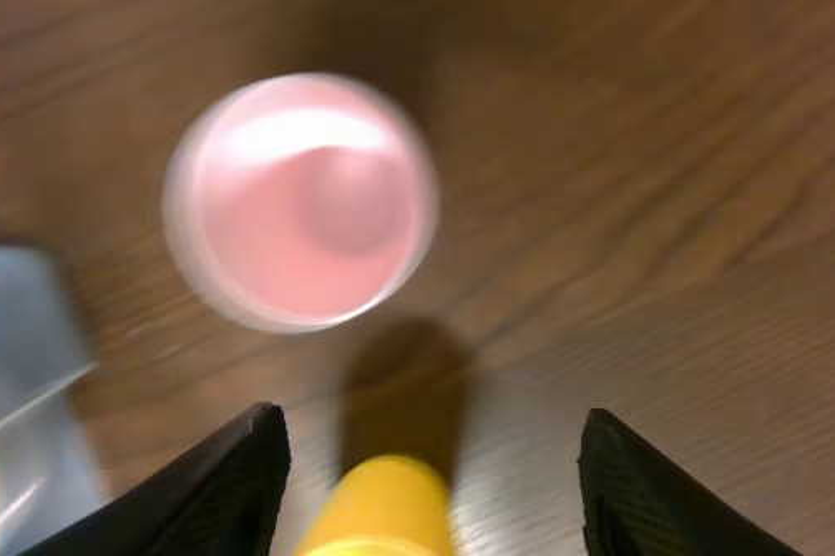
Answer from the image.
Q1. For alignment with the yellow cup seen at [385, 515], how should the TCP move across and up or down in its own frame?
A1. The gripper should go 1.5 centimeters to the left and 9.2 centimeters down.

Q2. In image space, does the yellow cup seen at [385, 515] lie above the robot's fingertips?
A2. No.

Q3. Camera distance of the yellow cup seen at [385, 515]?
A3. Roughly 19.1 centimeters.

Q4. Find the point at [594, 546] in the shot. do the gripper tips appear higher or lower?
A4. The gripper tips are higher in the shot.

